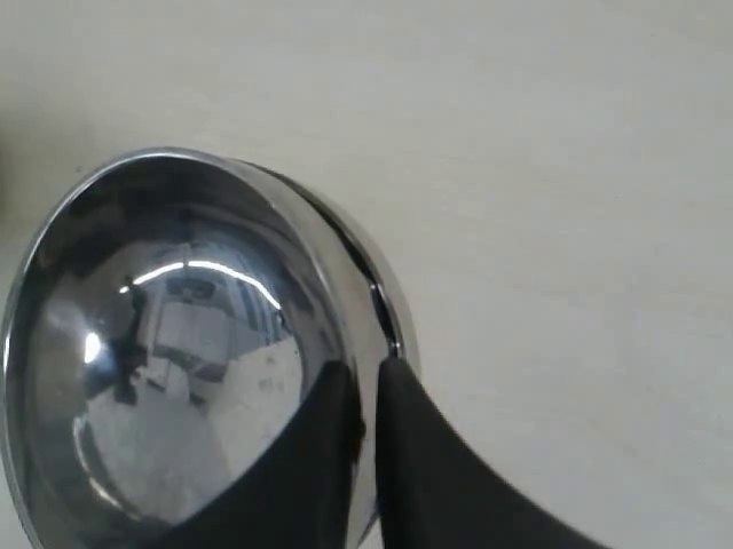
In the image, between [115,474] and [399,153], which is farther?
[399,153]

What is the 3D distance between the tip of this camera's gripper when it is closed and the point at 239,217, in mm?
71

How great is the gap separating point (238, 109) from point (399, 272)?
0.339 feet

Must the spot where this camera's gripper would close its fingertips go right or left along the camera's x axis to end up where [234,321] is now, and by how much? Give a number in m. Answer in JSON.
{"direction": "left", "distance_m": 0.038}

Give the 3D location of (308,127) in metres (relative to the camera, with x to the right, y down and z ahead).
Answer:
(-0.024, -0.052, 0.239)

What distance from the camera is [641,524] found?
193 mm

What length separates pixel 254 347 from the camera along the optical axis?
0.167 m

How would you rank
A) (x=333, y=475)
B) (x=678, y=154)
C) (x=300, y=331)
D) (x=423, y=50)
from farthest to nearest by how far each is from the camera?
(x=423, y=50)
(x=678, y=154)
(x=300, y=331)
(x=333, y=475)

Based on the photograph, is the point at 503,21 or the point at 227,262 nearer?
the point at 227,262

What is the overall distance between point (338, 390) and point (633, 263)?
13.9cm

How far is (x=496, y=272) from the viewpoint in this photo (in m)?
0.212

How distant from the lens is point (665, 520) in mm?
191

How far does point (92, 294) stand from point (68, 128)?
142 millimetres

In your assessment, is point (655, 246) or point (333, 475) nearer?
point (333, 475)

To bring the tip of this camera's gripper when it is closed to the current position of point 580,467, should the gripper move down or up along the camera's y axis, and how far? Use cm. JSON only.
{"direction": "down", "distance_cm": 4.4}

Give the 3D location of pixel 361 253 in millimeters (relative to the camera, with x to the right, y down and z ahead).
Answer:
(-1, 1, 228)

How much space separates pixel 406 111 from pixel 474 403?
4.58 inches

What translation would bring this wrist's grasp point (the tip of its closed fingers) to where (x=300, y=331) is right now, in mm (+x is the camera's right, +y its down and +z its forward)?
(-18, -8, 44)

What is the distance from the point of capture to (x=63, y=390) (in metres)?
0.177

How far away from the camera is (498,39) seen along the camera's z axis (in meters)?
0.215

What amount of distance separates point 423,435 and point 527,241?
136 mm

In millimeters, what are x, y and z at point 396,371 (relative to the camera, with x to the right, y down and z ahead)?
(6, 23, 109)

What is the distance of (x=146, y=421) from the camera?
172mm

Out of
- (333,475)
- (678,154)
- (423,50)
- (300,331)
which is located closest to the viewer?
(333,475)

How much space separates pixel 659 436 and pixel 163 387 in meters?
0.163

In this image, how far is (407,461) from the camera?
3.11 inches

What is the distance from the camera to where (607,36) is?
0.202m
